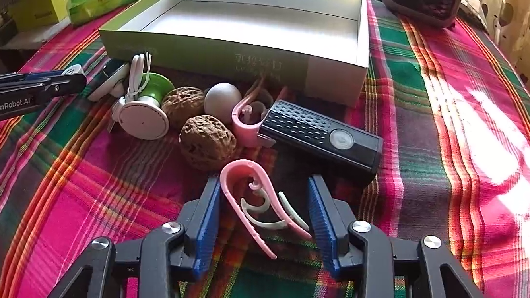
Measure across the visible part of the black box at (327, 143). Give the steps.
Actual size ≈ 6.5 cm
Endpoints: (264, 116), (379, 165)
Size in the image = sqrt((379 - 264)^2 + (165 - 116)^2) = 125 px
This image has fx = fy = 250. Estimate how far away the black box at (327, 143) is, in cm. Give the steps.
Depth = focal length * actual size / size in the image = 250 * 6.5 / 125 = 13.0 cm
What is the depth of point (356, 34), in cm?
23.0
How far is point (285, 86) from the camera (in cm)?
15.8
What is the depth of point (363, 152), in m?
0.116
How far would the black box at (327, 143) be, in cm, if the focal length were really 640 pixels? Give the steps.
Depth = focal length * actual size / size in the image = 640 * 6.5 / 125 = 33.3 cm
